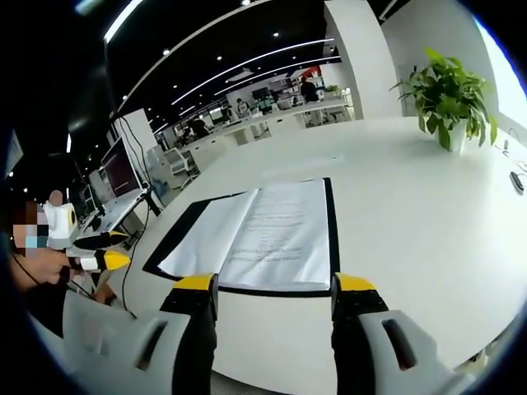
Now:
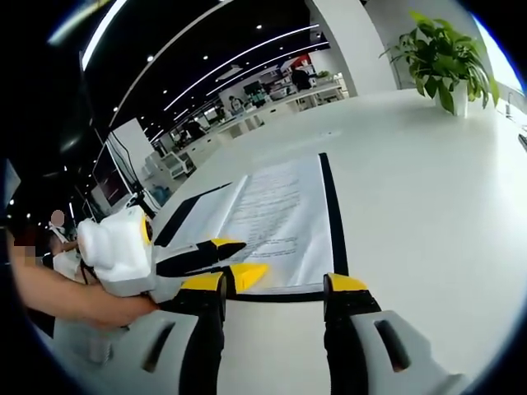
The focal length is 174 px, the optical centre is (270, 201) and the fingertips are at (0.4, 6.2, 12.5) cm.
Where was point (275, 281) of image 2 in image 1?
[282, 280]
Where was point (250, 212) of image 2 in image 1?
[262, 222]
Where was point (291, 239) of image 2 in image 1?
[297, 249]
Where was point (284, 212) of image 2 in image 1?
[292, 228]
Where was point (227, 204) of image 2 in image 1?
[241, 213]
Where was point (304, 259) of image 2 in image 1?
[307, 265]
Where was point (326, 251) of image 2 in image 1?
[324, 259]
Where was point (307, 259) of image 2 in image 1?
[309, 265]
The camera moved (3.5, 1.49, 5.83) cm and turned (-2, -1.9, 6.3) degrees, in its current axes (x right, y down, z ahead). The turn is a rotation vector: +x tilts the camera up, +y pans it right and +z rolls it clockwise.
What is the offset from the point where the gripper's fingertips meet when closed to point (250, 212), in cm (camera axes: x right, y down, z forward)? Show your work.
Same point in image 1: (262, 222)
Lens distortion: small
Corrected for the turn = (262, 222) rotated by (2, 1.9, -6.3) degrees = (270, 216)
Parallax in x = 270 - 250 = 20 px
Pixels from centre = 270 - 270 = 0 px
Depth = (focal length * move right - pixels from centre * move ahead) / parallax = (174 * 3.5 - 0 * 5.83) / 20 = (609 - 0) / 20 = 609 / 20 = 30.4 cm
Right of the camera: about -3.5 cm
Down from the camera: about 2.1 cm
Offset = (right, down, depth) - fingertips = (-3.5, 2.1, 30.4) - (0.4, 6.2, 12.5) = (-3.9, -4.1, 17.9) cm
If I closed now, would that point be between the fingertips? no
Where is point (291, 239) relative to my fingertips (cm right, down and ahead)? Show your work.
Same point in image 1: (297, 249)
Lens distortion: too large to triangulate
Estimated depth: about 21.0 cm
Right of the camera = (x - centre x) * depth / focal length = (291 - 270) * 21.0 / 174 = 2.5 cm
Down from the camera = (y - centre y) * depth / focal length = (239 - 201) * 21.0 / 174 = 4.6 cm
Offset = (right, down, depth) - fingertips = (2.5, 4.6, 21.0) - (0.4, 6.2, 12.5) = (2.1, -1.6, 8.5) cm
If I closed now, would that point be between the fingertips? no
